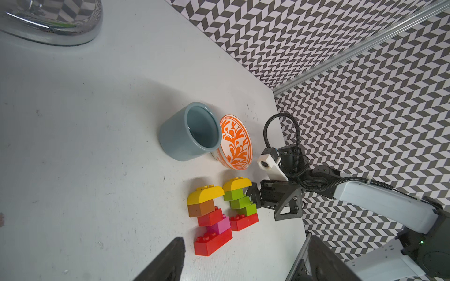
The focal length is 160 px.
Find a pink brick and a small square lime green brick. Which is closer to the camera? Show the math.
Pink brick: pixel (222, 225), depth ~ 29.4 cm
Small square lime green brick: pixel (242, 202), depth ~ 34.8 cm
Comparison: 29.4 < 34.8
Closer: pink brick
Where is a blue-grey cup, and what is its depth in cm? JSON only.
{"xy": [189, 137], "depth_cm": 22.5}
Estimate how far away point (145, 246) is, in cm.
21.0
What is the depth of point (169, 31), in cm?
34.4
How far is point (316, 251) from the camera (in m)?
0.080
